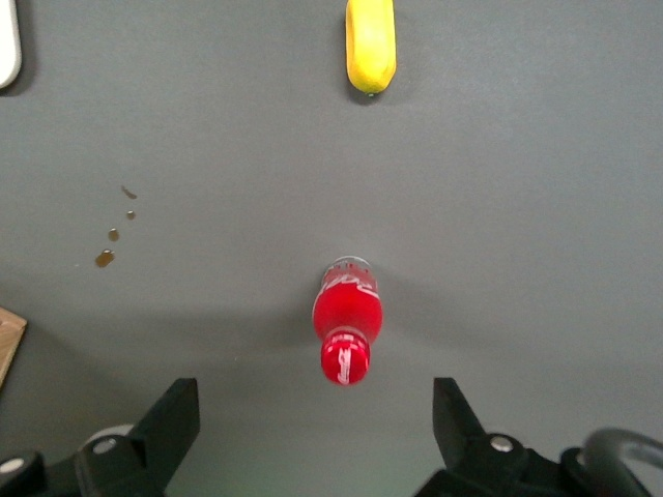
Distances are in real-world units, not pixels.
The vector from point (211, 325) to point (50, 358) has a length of 18.3 cm.
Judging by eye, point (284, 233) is 39.7 cm from the camera.
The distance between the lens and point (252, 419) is 43.0 cm.
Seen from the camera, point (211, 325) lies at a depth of 41.4 cm.
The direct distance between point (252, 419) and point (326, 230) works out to 22.2 cm.
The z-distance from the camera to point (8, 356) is 40.9 cm.
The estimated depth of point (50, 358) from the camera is 42.5 cm.
